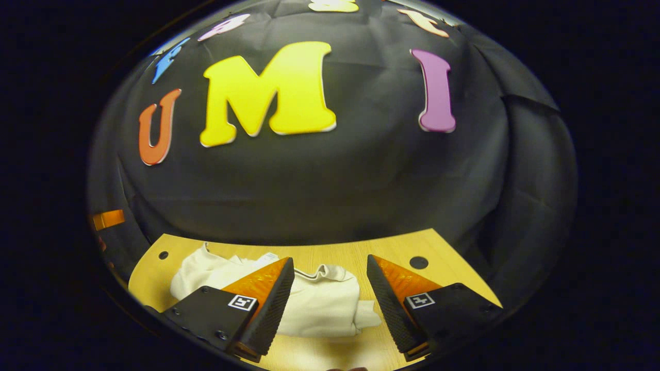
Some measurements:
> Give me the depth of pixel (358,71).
roughly 30.7 centimetres
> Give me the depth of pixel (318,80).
roughly 31.3 centimetres
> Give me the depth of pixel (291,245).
roughly 48.0 centimetres
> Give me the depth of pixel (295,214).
roughly 44.0 centimetres
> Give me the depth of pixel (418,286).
roughly 7.7 centimetres
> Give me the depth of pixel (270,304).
roughly 6.7 centimetres
